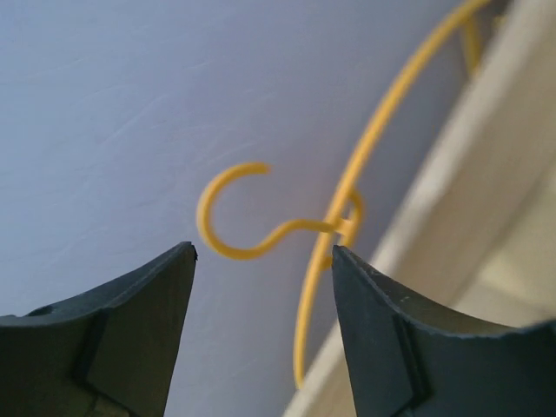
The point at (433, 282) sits 16.8 cm from the camera.
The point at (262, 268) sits 25.3 cm from the camera.
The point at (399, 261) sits 16.2 cm from the camera.
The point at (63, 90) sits 18.5 cm from the camera.
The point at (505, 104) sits 13.0 cm from the camera.
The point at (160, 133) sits 20.4 cm from the camera.
